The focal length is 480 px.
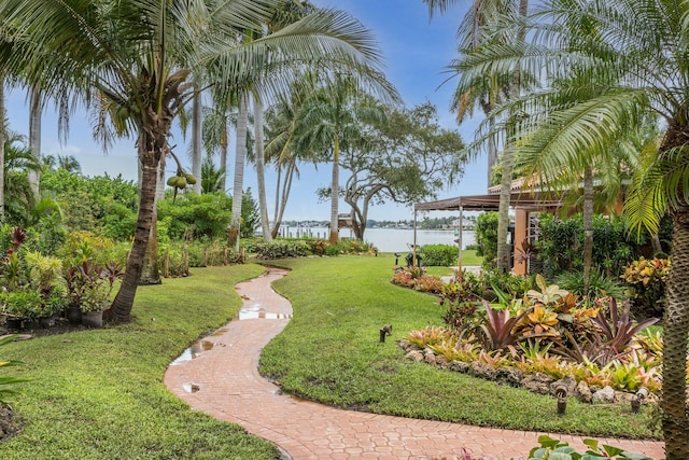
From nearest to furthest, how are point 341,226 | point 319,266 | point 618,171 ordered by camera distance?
point 618,171
point 319,266
point 341,226

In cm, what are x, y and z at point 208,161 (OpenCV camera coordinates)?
(-879, -445, 3106)

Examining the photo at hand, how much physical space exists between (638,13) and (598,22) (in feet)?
1.97

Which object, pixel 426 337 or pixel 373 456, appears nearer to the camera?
pixel 373 456

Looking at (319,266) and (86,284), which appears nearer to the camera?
(86,284)

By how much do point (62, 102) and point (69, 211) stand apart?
11012mm

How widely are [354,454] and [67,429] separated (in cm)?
246

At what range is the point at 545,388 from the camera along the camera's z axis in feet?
17.9

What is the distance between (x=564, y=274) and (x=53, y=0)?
1100cm

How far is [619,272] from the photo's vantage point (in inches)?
426

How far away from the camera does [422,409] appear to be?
5.09 metres

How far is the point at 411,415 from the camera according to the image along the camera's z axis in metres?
5.04

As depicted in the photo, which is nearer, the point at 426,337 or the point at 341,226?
the point at 426,337

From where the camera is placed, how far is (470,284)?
1159cm

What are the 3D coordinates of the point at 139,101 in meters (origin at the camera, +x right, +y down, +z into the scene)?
(-3.35, -2.09, 7.86)

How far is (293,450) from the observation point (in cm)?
422

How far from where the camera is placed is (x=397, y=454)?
13.7ft

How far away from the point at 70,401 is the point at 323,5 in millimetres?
7113

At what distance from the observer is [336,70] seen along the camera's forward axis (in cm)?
835

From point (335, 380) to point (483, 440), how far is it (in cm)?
213

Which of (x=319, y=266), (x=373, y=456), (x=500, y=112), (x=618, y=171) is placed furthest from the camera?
(x=319, y=266)

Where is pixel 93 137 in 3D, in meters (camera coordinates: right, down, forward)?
(-6.97, -2.57, 13.34)

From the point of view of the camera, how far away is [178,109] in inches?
336
